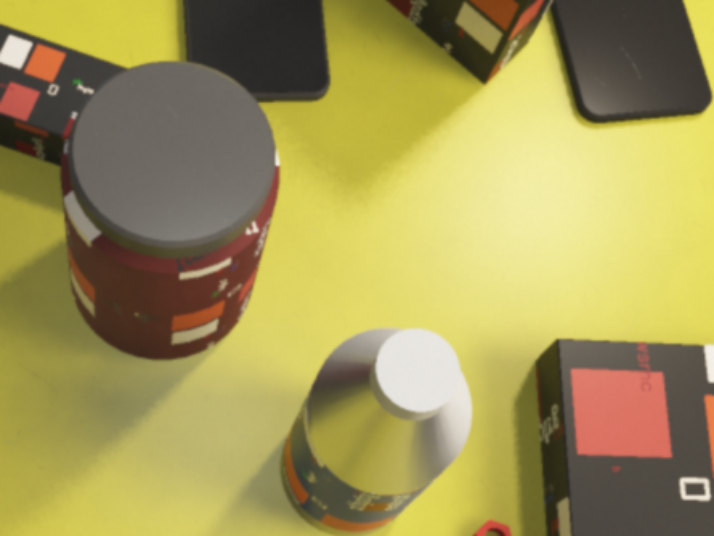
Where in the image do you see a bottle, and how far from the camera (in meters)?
[376, 430], 0.489 meters

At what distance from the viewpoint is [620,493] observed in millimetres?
597

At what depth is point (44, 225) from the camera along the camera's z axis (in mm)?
636

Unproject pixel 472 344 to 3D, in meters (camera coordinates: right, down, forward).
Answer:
(0.056, 0.037, 0.651)

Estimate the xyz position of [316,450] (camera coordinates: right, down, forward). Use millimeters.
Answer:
(-16, 70, 520)

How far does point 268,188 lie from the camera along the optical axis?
0.509 m

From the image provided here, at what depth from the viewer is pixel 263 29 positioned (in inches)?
26.94

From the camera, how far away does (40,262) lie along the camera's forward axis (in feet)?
2.066

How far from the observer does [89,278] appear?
552 mm

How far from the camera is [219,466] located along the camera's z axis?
0.610 m

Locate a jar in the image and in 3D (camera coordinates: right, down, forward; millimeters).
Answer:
(167, 207), at (-71, -23, 498)

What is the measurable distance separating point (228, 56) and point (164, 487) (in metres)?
0.219

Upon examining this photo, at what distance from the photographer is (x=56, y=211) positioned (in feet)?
2.100
